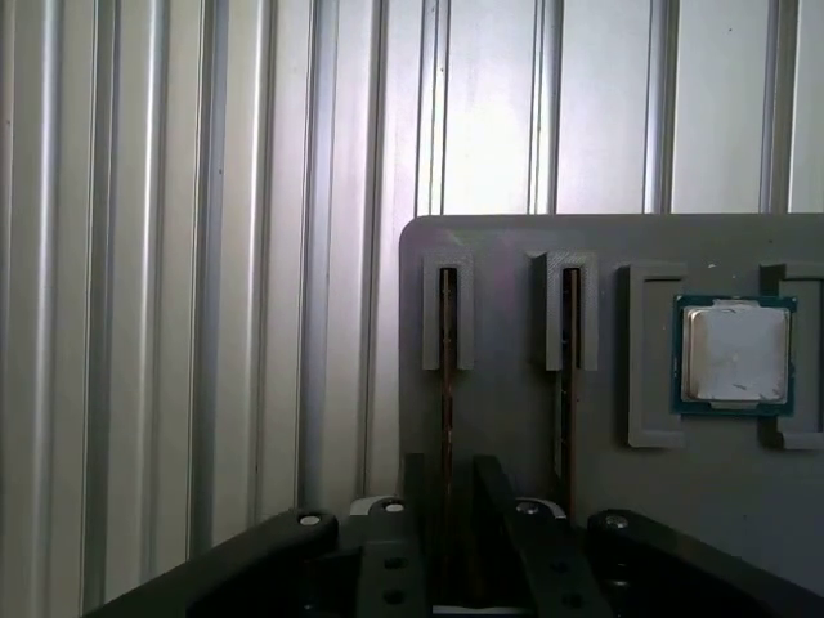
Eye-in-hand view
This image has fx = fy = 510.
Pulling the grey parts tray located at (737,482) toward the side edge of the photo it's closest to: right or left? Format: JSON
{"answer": "right"}

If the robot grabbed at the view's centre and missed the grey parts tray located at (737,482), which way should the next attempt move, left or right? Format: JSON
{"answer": "right"}

